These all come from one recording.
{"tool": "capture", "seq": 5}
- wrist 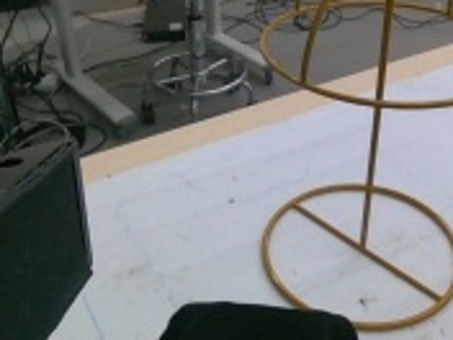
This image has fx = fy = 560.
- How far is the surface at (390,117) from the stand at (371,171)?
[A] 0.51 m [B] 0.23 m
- [B]
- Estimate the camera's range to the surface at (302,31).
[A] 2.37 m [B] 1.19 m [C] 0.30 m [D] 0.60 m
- [A]
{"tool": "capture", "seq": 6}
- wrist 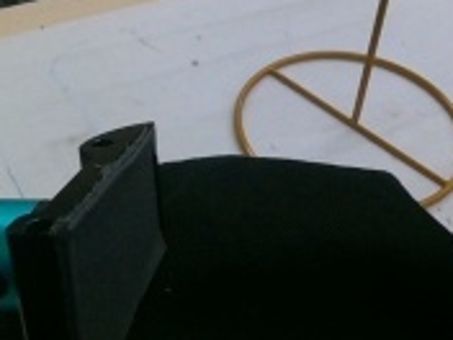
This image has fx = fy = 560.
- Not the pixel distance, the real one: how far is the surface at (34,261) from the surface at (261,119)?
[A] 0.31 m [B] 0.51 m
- [A]
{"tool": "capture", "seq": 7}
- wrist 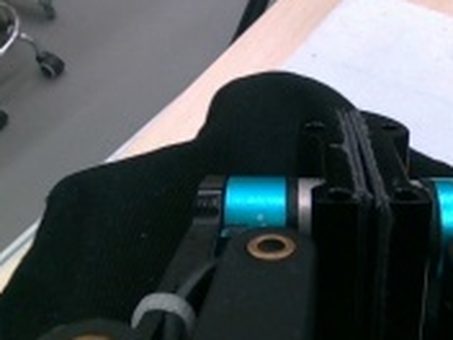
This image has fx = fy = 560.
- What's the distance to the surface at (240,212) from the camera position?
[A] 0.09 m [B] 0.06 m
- [A]
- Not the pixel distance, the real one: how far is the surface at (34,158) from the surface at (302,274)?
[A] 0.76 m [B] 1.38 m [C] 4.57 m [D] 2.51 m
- [B]
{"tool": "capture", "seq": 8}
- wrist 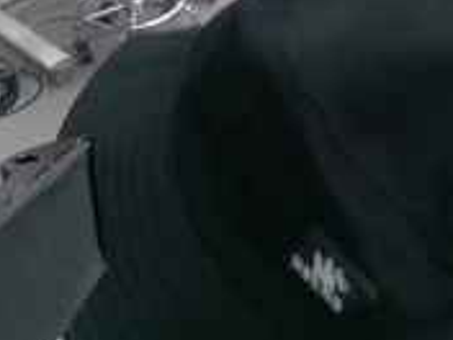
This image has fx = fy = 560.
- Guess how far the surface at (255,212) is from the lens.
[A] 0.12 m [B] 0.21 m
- [B]
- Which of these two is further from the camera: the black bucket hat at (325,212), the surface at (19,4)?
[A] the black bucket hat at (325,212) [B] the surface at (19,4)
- [B]
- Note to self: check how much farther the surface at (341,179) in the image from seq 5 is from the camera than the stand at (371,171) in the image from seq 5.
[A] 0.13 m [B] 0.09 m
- [A]
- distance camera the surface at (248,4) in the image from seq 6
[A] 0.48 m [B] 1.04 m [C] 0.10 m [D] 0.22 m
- [A]
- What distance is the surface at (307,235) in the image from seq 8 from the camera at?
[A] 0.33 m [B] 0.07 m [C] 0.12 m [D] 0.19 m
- [D]
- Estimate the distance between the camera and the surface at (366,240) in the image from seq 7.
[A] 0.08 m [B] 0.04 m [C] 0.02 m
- [A]
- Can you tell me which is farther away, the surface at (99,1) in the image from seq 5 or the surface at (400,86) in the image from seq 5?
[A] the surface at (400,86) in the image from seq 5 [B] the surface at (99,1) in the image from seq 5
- [B]
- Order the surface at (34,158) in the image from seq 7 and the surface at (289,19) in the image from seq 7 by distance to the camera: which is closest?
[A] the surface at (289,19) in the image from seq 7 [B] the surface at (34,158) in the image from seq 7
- [A]
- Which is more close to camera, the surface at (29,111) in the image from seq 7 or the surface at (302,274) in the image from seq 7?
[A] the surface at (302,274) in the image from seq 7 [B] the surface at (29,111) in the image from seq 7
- [A]
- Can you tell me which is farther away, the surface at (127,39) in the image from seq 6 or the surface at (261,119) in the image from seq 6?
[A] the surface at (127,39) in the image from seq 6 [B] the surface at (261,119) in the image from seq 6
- [A]
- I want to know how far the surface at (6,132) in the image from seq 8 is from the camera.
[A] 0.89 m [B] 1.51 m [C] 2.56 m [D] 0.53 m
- [B]
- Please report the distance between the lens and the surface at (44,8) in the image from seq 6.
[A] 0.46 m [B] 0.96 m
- [A]
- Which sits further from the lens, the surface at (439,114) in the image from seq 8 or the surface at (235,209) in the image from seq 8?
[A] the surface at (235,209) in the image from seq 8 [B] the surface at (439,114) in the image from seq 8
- [A]
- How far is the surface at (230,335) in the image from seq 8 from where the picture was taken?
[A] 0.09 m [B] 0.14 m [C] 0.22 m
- [C]
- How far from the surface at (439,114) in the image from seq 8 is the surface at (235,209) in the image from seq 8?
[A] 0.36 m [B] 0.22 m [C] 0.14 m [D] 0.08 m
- [D]
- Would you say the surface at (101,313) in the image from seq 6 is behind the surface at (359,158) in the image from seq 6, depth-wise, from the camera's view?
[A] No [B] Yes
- [A]
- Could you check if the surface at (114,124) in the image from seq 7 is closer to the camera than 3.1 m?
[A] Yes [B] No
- [A]
